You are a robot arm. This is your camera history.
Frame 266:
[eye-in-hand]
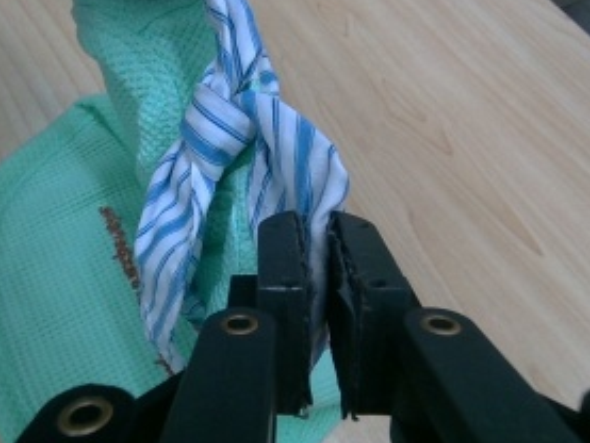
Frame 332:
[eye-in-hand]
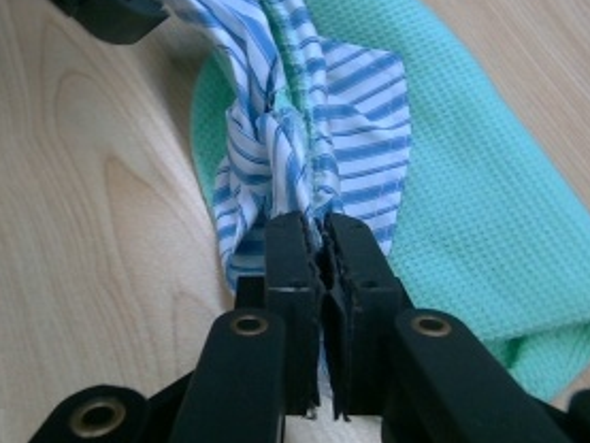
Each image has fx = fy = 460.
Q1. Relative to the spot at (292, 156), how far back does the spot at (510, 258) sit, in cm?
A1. 5.1

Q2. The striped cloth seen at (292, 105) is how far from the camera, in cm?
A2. 11.3

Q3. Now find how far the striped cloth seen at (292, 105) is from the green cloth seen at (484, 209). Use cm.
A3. 7.8

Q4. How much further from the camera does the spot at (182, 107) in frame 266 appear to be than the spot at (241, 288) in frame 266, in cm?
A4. 6.1

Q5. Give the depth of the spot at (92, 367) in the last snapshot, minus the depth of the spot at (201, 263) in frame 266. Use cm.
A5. 2.7

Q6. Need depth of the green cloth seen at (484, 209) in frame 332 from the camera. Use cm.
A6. 15.3

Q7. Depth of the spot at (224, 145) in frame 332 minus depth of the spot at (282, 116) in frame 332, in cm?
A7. 6.4

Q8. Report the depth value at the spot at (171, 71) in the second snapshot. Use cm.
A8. 18.2

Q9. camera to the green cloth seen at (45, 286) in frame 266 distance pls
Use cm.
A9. 17.4

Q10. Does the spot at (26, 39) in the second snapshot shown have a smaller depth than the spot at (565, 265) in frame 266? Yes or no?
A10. yes

